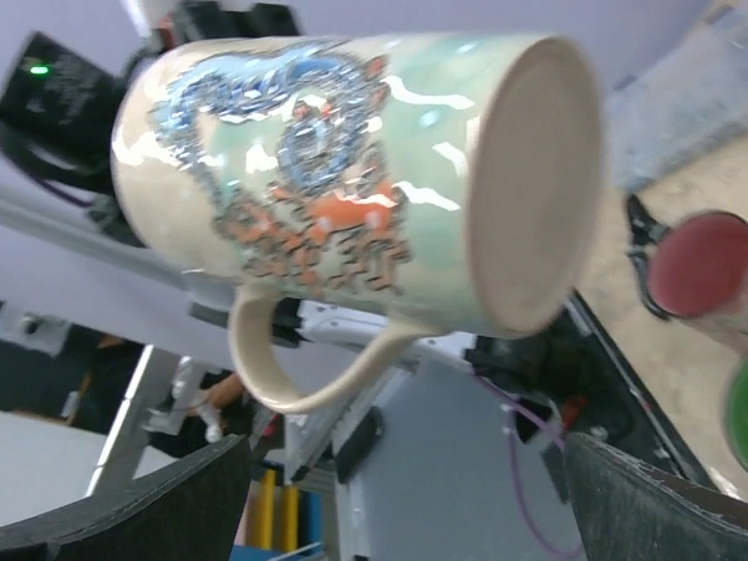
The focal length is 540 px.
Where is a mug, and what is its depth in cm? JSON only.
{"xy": [360, 173], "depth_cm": 13.0}
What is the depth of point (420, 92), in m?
0.123
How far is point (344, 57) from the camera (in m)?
0.139
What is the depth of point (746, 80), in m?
0.529
